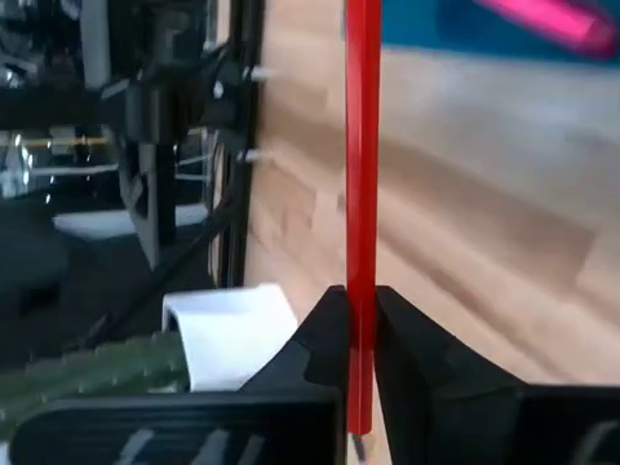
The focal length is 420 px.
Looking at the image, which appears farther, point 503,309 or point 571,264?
point 503,309

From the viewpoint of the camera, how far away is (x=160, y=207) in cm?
105.6

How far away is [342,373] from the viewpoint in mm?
65

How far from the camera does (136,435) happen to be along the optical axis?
3.6 cm

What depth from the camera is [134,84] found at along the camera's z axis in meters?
0.49

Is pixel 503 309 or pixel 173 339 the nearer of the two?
pixel 503 309

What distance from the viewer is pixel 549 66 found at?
0.722 ft

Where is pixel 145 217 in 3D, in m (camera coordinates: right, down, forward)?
(-0.425, -0.039, 1.098)

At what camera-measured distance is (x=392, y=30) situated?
10.64 inches

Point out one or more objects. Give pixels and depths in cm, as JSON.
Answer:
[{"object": "red pencil", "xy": [363, 168], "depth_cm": 8.8}]

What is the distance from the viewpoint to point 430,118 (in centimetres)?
29.9

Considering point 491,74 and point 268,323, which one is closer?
point 491,74

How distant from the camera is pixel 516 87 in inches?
9.38

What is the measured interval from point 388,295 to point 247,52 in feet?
1.70

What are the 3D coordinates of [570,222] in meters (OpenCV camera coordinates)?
(0.139, -0.005, 0.219)

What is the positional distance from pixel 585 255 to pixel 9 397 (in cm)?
51.0

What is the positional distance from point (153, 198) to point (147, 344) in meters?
0.62

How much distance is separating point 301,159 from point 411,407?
426 millimetres
